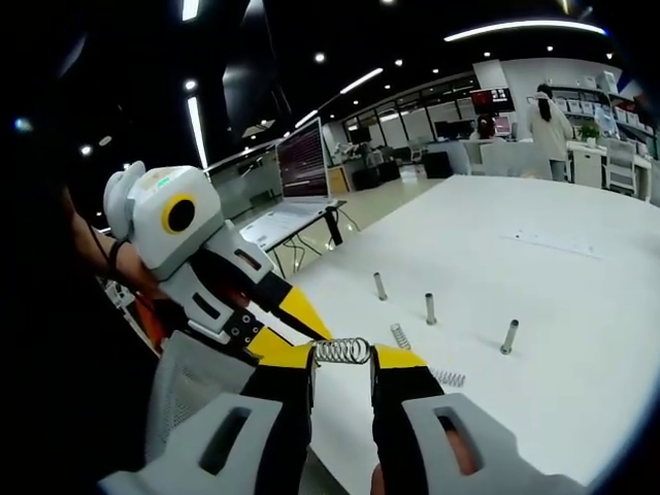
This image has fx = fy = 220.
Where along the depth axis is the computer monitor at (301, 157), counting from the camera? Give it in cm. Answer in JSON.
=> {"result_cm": 63.7}
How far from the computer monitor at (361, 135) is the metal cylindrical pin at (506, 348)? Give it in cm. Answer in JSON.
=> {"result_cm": 584.4}
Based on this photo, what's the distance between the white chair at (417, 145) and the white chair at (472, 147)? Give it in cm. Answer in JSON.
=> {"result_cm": 346.0}
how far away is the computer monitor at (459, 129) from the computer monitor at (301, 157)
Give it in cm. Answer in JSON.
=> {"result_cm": 528.3}
